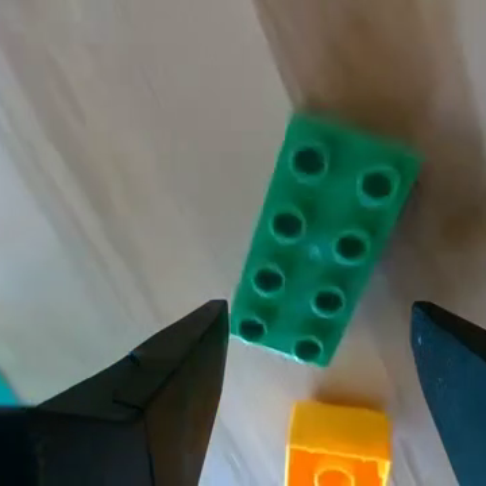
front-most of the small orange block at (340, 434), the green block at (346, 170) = green block
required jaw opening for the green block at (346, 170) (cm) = 3.0
